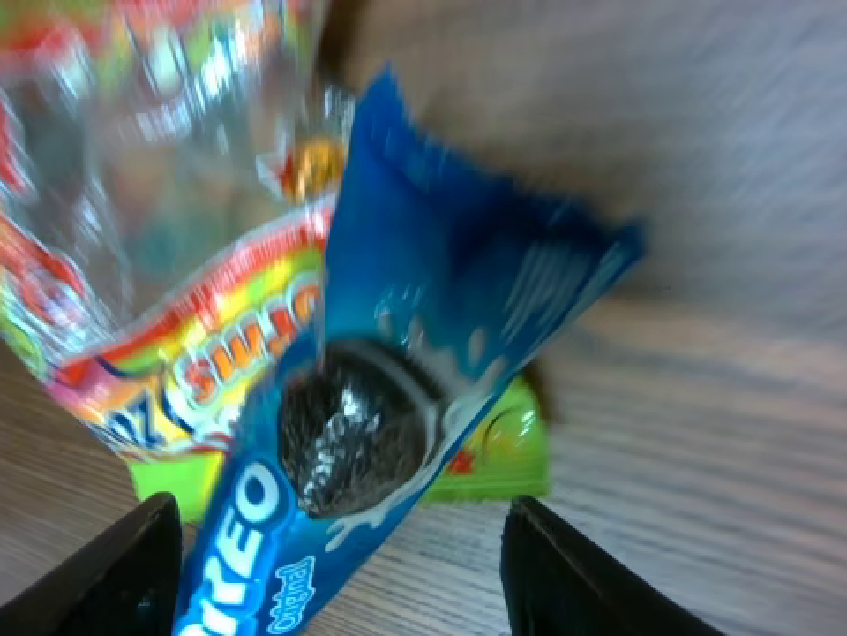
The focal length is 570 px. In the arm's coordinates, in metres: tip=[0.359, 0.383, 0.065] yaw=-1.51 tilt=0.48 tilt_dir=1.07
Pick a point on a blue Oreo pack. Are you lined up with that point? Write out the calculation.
Blue Oreo pack: pixel (362, 440)
Spot straight below the gripper: (385, 470)
Error right in the image: about -0.005 m
Error up in the image: about 0.006 m
Image right, in the arm's axes = (cos(yaw), sin(yaw)) = (cos(-1.51), sin(-1.51)) = (0.061, -0.998)
Image up, in the arm's axes = (-sin(yaw), cos(yaw)) = (0.998, 0.061)
Move = error right * image right + error up * image up = -0.005 * (0.061, -0.998) + 0.006 * (0.998, 0.061) = (0.006, 0.005) m
Goal = tip + move = (0.359, 0.383) + (0.006, 0.005) = (0.365, 0.388) m
Distance to move = sqrt(0.006^2 + 0.005^2) = 0.008 m
Lined up (within 0.02 m)? 0.008 < 0.02, so yes
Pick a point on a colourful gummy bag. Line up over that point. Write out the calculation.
Colourful gummy bag: pixel (149, 230)
Spot straight below the gripper: (385, 470)
Error right in the image: about -0.059 m
Error up in the image: about 0.047 m
Image right, in the arm's axes = (cos(yaw), sin(yaw)) = (cos(-1.51), sin(-1.51)) = (0.061, -0.998)
Image up, in the arm's axes = (-sin(yaw), cos(yaw)) = (0.998, 0.061)
Move = error right * image right + error up * image up = -0.059 * (0.061, -0.998) + 0.047 * (0.998, 0.061) = (0.043, 0.062) m
Goal = tip + move = (0.359, 0.383) + (0.043, 0.062) = (0.402, 0.445) m
Distance to move = sqrt(0.043^2 + 0.062^2) = 0.075 m
Lined up to begin with (within 0.02 m)? 0.075 >= 0.02, so no
